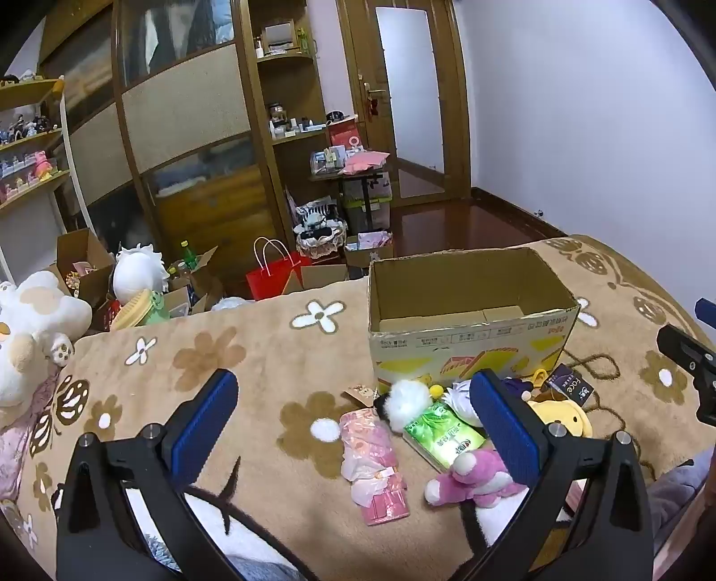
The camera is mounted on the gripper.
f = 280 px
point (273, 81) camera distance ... 109.9 cm
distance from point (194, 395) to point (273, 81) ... 148.7 cm
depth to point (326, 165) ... 125.5 cm
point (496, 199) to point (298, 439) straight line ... 215.6 cm
